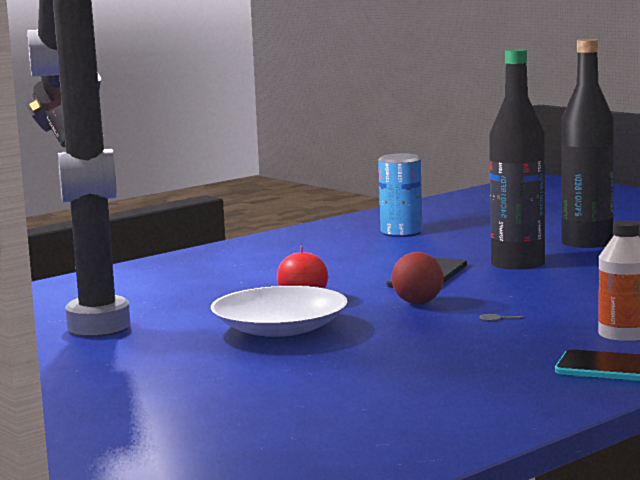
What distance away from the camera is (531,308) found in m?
1.77

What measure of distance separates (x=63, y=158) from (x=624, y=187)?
3.868ft

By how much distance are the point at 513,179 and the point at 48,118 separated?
2.283 ft

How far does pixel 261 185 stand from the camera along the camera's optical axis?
697.1cm

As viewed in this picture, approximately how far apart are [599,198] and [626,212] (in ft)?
0.86

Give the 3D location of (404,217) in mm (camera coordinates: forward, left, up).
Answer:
(2180, -131, 35)

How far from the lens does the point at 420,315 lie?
1757 millimetres

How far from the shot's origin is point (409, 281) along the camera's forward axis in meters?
1.77

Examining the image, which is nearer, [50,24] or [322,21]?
[50,24]

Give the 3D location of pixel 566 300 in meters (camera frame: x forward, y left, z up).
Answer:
(1.797, -0.315, -0.077)

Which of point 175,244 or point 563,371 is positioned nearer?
point 563,371

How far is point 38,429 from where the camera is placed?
0.95m

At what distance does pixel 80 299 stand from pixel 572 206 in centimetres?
75.4

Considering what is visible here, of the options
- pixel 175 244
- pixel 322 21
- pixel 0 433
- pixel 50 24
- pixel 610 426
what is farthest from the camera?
pixel 322 21

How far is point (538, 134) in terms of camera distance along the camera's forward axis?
6.332ft

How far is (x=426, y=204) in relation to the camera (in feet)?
7.97

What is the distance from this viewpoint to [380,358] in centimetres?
159.3
